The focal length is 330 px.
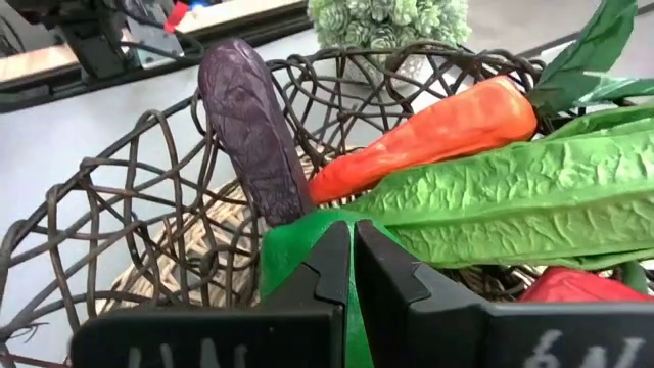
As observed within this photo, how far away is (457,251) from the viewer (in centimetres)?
15.3

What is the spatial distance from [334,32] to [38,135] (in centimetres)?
31.3

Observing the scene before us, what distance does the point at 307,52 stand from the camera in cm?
41.1

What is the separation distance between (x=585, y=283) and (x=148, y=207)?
0.283m

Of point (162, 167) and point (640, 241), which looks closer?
point (640, 241)

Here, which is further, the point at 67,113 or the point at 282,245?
the point at 67,113

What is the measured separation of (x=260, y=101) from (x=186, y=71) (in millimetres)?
283

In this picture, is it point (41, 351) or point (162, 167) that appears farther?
point (162, 167)

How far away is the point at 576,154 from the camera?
0.130 meters

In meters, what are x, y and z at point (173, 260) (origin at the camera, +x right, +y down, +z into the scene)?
(-0.086, 0.045, 0.187)

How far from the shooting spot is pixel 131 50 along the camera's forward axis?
1.240 ft

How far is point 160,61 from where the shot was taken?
15.34 inches

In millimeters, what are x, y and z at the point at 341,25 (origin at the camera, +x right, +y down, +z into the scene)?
(14, -130, 275)

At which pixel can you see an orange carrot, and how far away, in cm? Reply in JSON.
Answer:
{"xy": [429, 138], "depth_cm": 17.7}

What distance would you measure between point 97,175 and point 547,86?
340 millimetres

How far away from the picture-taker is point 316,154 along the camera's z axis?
0.226 metres

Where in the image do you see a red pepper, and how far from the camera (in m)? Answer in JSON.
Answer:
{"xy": [572, 286], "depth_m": 0.128}

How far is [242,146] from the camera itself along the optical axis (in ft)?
0.553

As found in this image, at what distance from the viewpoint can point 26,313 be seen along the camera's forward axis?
130mm
